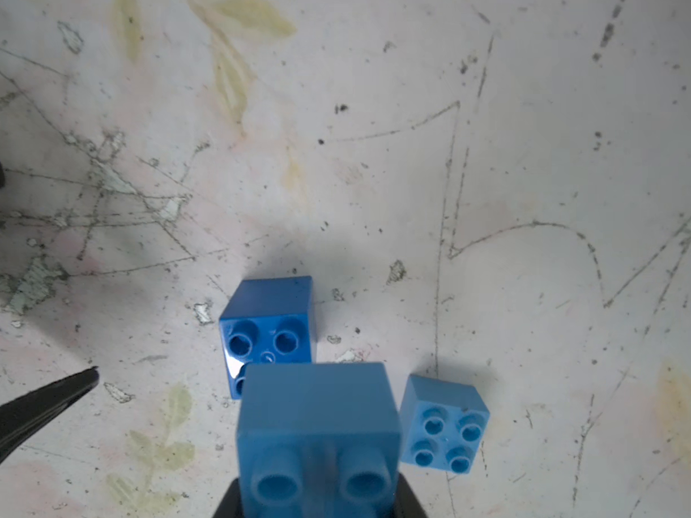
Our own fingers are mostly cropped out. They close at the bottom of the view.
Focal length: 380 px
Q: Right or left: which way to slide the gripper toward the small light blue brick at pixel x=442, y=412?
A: right
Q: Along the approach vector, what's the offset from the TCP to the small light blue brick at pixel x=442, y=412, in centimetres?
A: 6 cm
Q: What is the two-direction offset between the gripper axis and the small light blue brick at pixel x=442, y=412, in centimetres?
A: right by 6 cm, down by 3 cm
